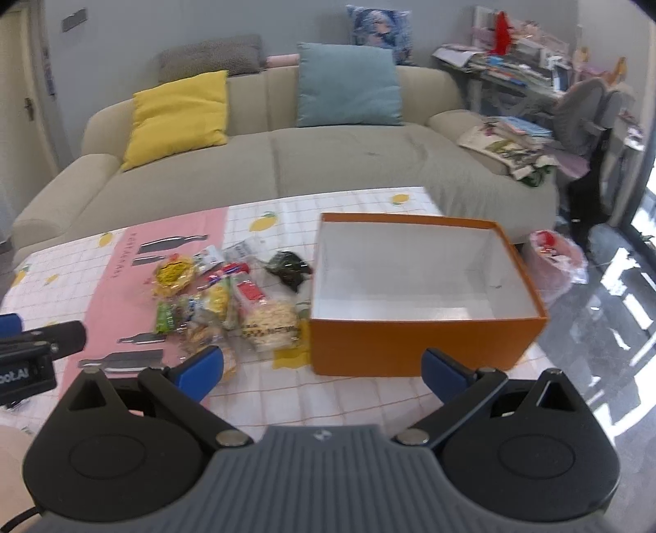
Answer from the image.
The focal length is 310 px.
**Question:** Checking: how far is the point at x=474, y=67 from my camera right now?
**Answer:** ~1093 millimeters.

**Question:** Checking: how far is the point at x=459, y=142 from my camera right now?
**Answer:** ~1077 millimeters.

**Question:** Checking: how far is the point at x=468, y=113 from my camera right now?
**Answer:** ~1208 millimeters.

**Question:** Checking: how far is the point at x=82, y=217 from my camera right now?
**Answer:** ~770 millimeters.

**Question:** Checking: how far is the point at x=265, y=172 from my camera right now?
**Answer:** ~867 millimeters.

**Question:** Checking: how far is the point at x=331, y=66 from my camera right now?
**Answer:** ~1072 millimeters.

